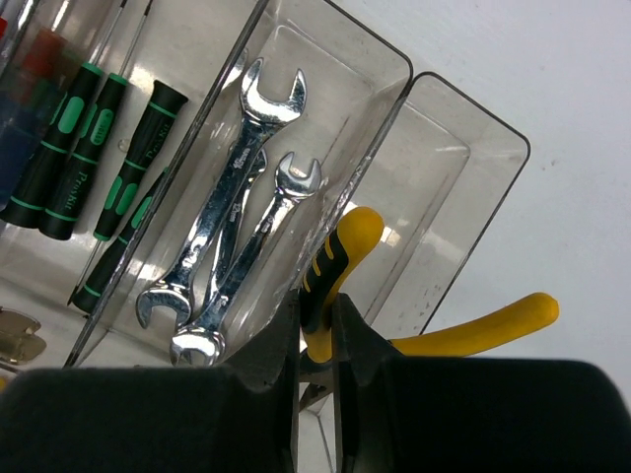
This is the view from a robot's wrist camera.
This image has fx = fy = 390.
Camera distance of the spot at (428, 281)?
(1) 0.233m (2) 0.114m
1
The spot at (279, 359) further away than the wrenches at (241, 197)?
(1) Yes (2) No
2
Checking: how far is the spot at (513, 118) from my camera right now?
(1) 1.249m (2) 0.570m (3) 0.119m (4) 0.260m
4
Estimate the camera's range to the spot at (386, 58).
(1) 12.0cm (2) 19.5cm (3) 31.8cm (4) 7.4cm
2
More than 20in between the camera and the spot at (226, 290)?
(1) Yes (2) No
2
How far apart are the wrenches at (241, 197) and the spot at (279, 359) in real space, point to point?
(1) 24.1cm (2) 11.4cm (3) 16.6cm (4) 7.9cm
3
